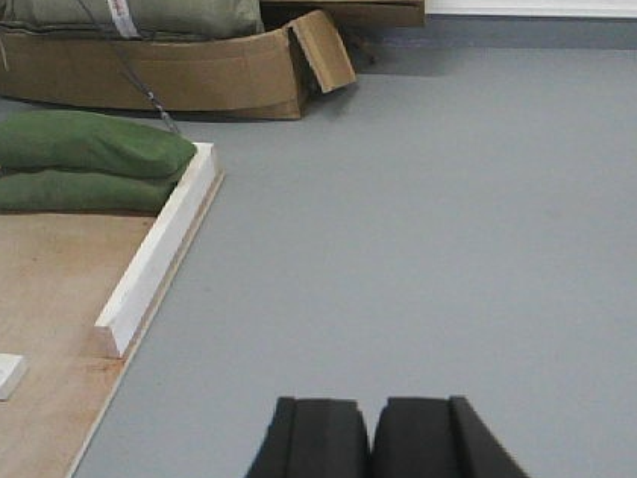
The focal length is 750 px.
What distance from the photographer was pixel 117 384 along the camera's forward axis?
1348 millimetres

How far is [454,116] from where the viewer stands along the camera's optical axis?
6.943ft

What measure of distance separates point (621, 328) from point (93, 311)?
1012 millimetres

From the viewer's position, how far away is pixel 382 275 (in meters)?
1.557

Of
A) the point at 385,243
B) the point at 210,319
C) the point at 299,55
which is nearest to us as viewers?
the point at 210,319

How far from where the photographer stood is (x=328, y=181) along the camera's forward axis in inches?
73.66

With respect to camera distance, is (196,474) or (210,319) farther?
(210,319)

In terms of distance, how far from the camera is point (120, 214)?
1767 mm

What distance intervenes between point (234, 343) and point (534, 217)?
0.748 m

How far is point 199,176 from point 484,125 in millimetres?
804

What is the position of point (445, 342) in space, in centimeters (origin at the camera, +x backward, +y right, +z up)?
(-138.5, 23.5, -19.3)

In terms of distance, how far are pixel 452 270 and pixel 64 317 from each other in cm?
77.5

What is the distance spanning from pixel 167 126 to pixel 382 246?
0.824 meters

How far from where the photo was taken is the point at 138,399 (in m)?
1.323

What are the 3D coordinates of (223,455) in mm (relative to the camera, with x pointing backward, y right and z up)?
(-1214, -151, -347)

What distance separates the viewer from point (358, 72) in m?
2.383

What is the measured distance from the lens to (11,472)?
3.957ft

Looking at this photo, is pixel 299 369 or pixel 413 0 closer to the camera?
pixel 299 369

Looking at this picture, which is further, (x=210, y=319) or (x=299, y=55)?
(x=299, y=55)

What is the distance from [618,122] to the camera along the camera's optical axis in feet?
6.674

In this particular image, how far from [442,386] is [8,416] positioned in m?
0.728

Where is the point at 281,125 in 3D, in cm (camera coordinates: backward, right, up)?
(-212.1, -10.3, 31.8)

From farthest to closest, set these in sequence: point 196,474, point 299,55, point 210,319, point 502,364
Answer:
point 299,55 → point 210,319 → point 502,364 → point 196,474
